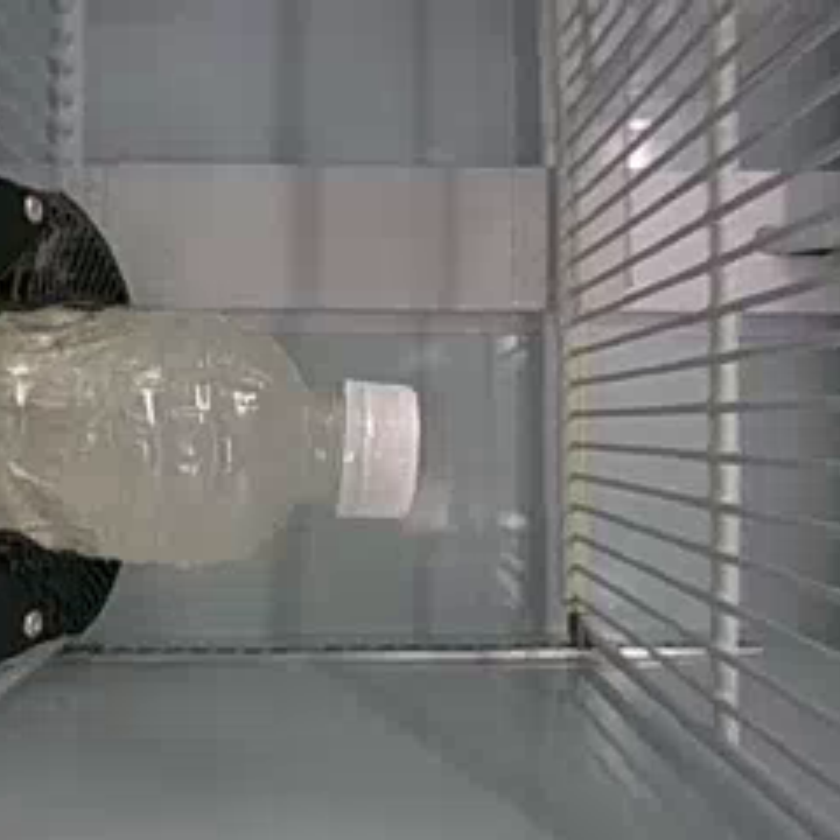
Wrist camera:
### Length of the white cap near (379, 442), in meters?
0.029

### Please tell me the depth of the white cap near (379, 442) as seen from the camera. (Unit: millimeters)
164

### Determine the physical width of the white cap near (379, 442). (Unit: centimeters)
1.7

